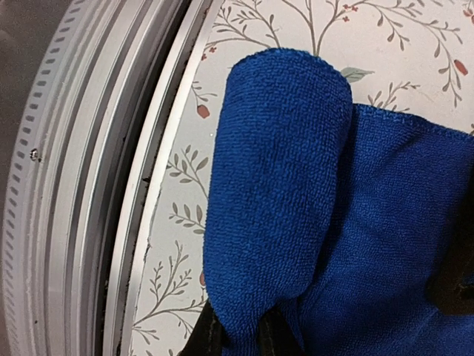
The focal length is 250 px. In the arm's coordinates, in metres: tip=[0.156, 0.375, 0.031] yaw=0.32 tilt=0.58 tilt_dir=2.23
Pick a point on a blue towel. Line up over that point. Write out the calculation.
Blue towel: at (318, 208)
Where the gripper would land: (251, 286)
Error right in the picture ~ 0.028 m
Error up in the picture ~ 0.040 m
Picture right, in the arm's axes = (cos(yaw), sin(yaw)) = (cos(0.32), sin(0.32)) = (0.949, 0.315)
Picture up, in the arm's axes = (-sin(yaw), cos(yaw)) = (-0.315, 0.949)
Move = error right * picture right + error up * picture up = 0.028 * (0.949, 0.315) + 0.040 * (-0.315, 0.949) = (0.014, 0.047) m
New position = tip + move = (0.156, 0.375) + (0.014, 0.047) = (0.170, 0.422) m
Distance to move = sqrt(0.014**2 + 0.047**2) = 0.049 m
Already lined up (within 0.02 m)? 0.049 >= 0.02, so no
